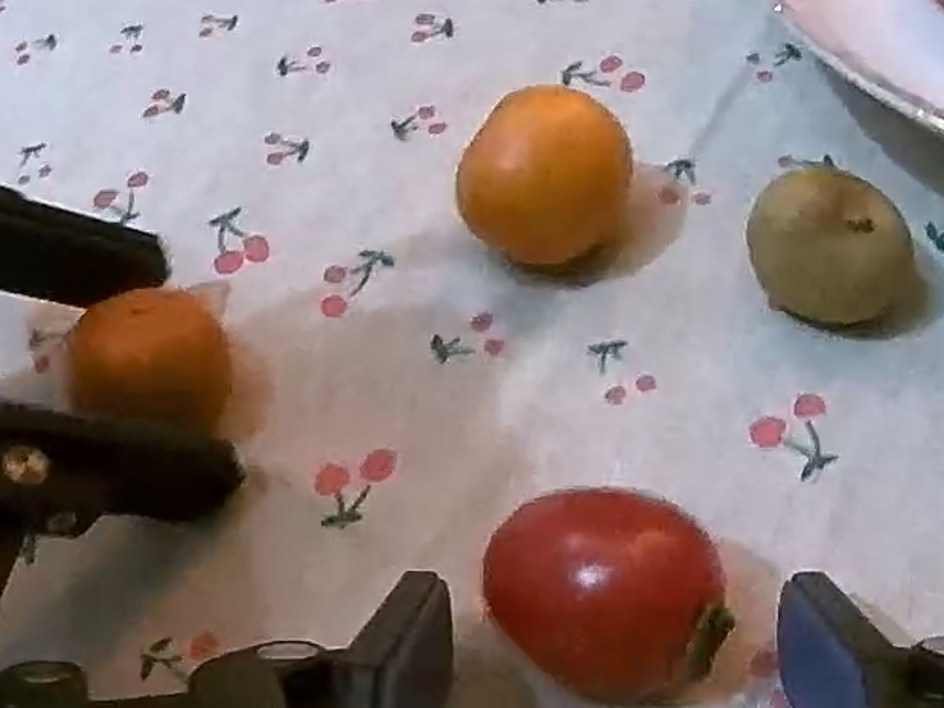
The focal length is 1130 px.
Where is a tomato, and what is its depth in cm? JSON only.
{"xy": [606, 591], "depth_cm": 13.2}
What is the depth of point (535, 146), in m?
0.199
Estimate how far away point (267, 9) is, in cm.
27.4
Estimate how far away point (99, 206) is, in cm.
23.6
